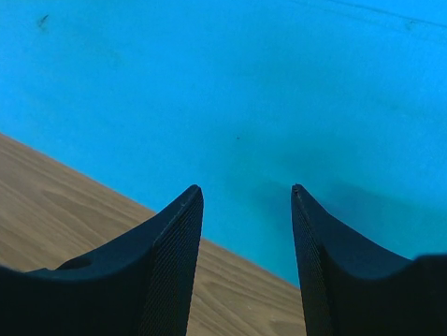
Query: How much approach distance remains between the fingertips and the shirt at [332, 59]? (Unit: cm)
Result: approximately 5.9 cm
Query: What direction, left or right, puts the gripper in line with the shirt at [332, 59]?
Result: right
